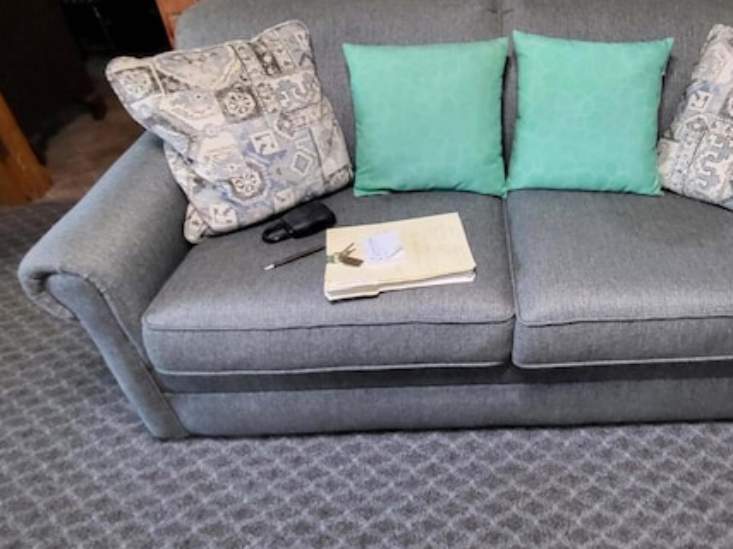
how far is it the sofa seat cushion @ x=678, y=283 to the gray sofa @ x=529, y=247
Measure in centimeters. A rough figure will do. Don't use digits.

Thirty-two centimetres

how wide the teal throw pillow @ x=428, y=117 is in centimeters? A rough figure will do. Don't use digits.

Thirty-eight centimetres

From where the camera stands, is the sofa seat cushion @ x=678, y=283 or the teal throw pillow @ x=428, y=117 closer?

The sofa seat cushion

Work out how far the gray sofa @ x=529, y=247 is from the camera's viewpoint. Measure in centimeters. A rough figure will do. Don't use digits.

One hundred sixty-one centimetres

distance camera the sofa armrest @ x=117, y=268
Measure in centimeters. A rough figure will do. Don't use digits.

One hundred forty-four centimetres

